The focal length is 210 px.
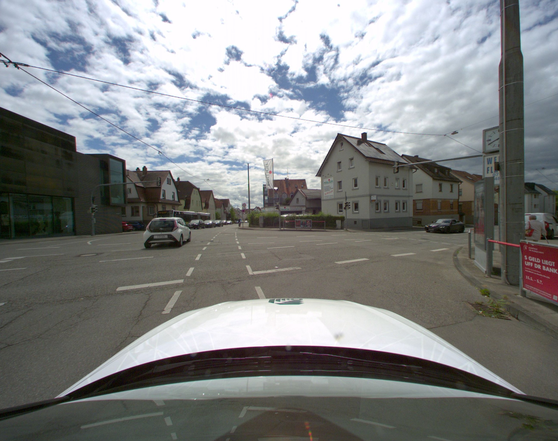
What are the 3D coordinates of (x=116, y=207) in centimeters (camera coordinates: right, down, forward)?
(-2188, -149, 2740)

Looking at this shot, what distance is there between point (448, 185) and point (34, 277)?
149ft

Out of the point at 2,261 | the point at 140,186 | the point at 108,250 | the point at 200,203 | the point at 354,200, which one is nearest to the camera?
the point at 2,261

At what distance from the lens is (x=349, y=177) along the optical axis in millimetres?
28195

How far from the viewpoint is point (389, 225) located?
2721 centimetres

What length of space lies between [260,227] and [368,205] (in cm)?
1411

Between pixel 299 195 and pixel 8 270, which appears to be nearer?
pixel 8 270

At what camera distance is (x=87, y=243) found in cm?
1206

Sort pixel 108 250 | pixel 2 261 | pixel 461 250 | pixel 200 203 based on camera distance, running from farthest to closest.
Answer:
pixel 200 203 > pixel 461 250 > pixel 108 250 > pixel 2 261

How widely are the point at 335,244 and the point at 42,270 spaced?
10.8 m

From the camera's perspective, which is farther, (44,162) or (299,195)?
(299,195)

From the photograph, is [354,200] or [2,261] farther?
[354,200]

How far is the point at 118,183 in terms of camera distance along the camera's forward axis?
2214cm

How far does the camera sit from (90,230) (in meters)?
23.3

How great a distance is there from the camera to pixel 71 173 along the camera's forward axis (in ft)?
67.7

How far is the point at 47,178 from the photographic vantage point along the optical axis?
18.5 meters

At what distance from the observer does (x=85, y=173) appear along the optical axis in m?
22.9

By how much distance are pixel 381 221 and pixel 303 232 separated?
40.4ft

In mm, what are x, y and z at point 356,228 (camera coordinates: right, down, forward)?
(9156, 1132, 26010)

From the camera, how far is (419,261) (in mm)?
7657

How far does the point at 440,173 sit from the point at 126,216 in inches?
2079

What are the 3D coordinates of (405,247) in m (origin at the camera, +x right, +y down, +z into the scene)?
(6.38, 1.43, 10.84)

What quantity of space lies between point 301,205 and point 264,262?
30.6 metres
